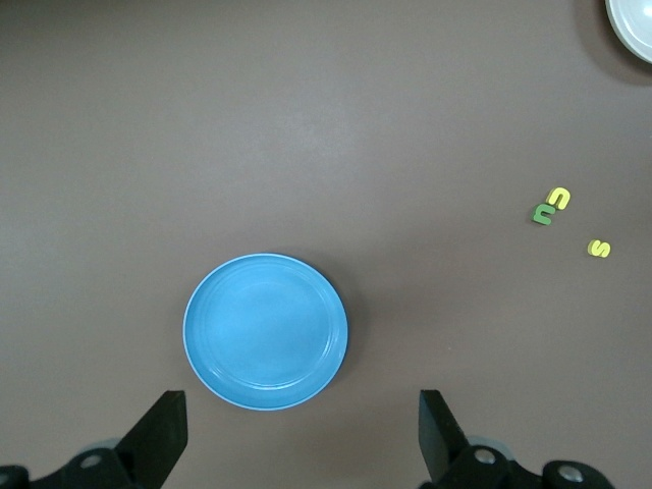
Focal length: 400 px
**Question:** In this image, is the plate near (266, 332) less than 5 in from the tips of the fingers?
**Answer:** No

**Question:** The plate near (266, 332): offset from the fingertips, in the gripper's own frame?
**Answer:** 2.7 in left, 2.8 in down, 12.7 in forward

